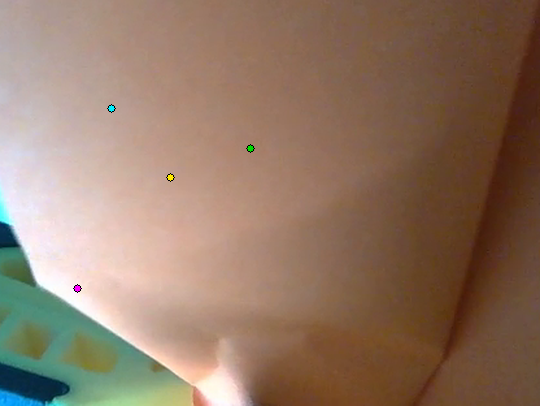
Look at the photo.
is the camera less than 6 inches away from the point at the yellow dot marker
yes
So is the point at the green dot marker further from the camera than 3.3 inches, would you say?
no
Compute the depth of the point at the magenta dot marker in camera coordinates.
3.2 inches
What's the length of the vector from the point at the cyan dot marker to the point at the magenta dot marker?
1.3 inches
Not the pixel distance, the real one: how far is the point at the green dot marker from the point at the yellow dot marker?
0.5 inches
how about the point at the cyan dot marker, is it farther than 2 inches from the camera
yes
